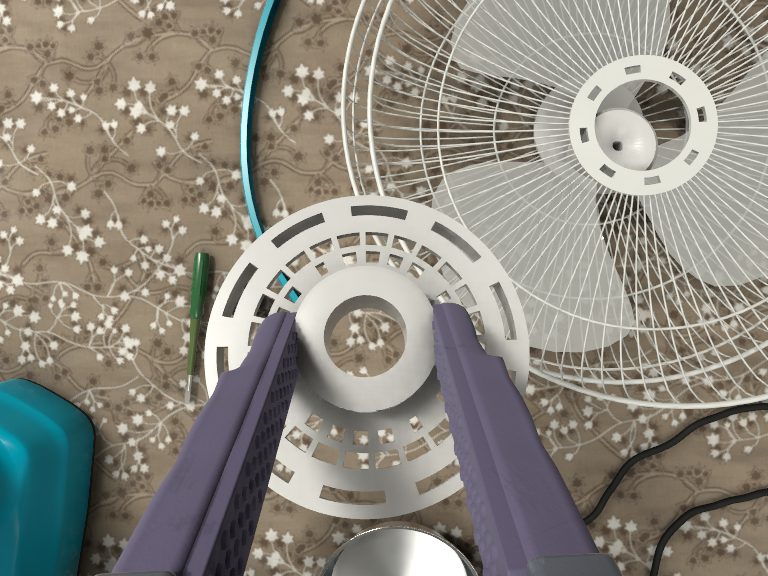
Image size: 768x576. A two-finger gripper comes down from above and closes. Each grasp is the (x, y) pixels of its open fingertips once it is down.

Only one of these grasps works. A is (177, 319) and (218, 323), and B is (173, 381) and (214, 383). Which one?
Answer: A

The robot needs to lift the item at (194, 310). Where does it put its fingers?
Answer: [[180, 325], [213, 329]]

